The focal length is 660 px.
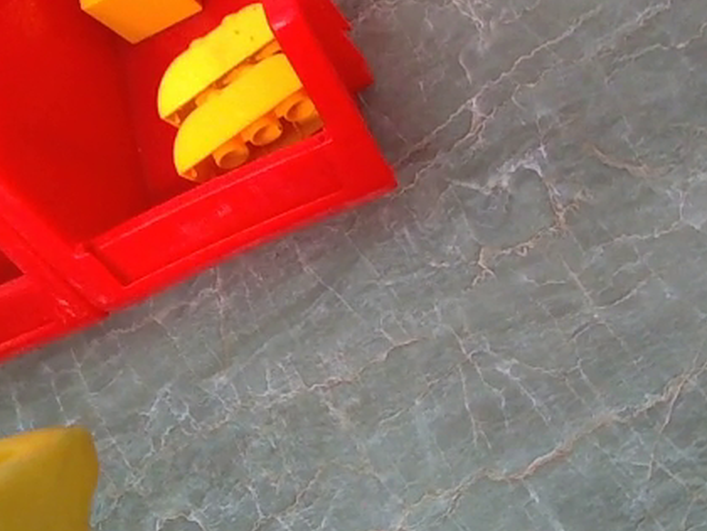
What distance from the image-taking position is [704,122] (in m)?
0.21

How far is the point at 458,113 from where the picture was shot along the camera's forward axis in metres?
0.24

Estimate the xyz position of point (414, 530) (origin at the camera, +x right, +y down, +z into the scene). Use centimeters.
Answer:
(2.1, 8.9, 22.8)

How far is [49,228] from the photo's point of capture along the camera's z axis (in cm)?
23.1

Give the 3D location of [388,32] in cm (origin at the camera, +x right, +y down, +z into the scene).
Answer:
(1.4, -9.4, 26.0)

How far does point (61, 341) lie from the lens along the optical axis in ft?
0.99

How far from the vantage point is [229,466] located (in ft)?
0.85

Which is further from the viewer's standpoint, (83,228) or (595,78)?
(83,228)

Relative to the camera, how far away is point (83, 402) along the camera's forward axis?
291 mm

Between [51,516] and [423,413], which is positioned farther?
[423,413]

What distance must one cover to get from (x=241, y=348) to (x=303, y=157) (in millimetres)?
88

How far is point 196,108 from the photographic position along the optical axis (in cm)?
25.5

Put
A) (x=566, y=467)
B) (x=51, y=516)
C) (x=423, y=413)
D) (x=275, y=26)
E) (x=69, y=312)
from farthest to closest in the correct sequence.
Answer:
1. (x=69, y=312)
2. (x=423, y=413)
3. (x=566, y=467)
4. (x=275, y=26)
5. (x=51, y=516)

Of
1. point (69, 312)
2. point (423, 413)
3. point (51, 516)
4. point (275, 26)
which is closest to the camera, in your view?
point (51, 516)

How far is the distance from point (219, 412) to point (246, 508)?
3.7 cm

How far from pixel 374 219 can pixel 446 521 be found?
0.11 m

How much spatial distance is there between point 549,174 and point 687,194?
47mm

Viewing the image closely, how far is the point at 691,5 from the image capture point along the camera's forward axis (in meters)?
0.21

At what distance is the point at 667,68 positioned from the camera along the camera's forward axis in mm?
214

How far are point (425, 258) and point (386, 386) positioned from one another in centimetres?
4.8

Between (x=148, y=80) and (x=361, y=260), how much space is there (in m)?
0.13

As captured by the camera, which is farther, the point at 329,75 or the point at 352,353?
the point at 352,353

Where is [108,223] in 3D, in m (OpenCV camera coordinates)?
(-0.092, -0.016, 0.259)
